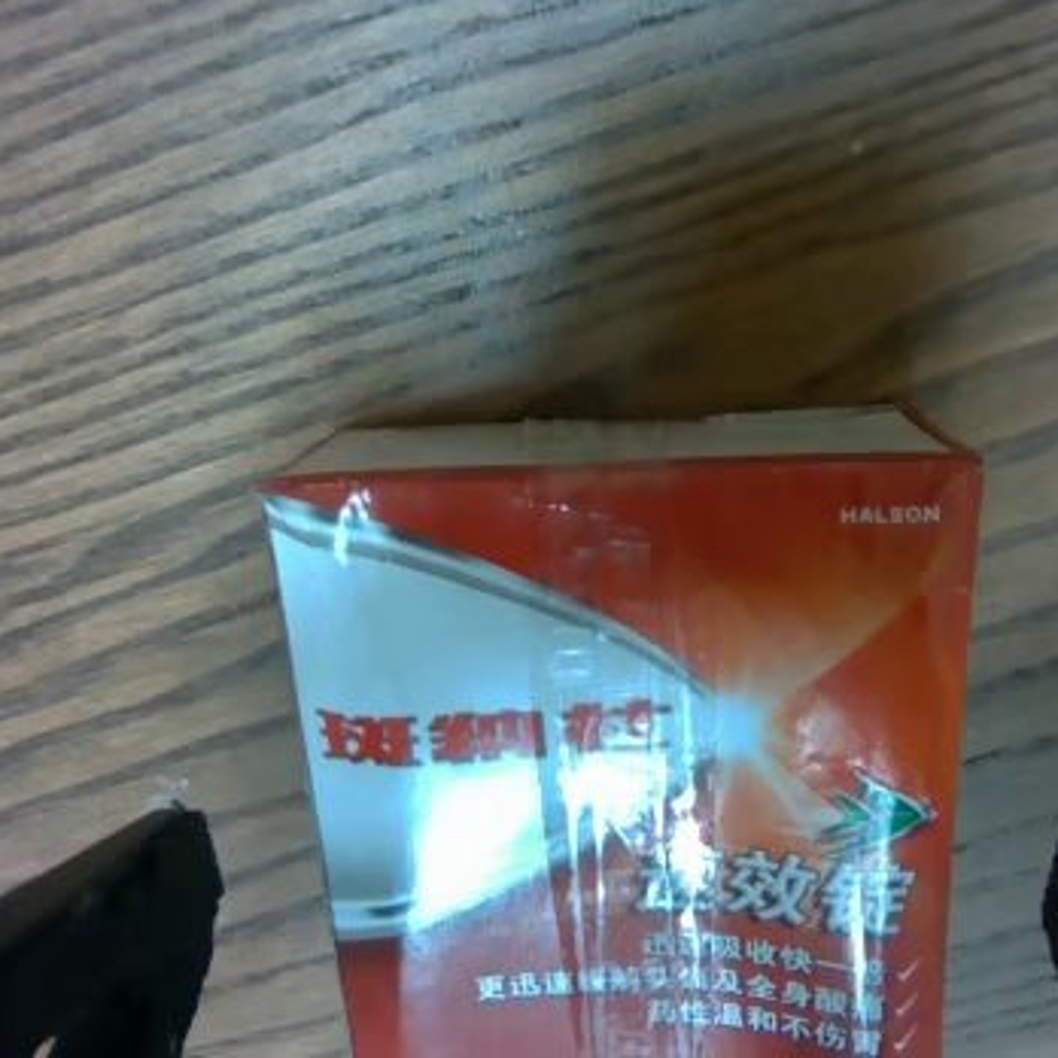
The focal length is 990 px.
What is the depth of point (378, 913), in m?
0.10
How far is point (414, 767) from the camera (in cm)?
10.0
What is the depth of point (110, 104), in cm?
11.3
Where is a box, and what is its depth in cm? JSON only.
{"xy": [630, 615], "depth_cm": 9.5}
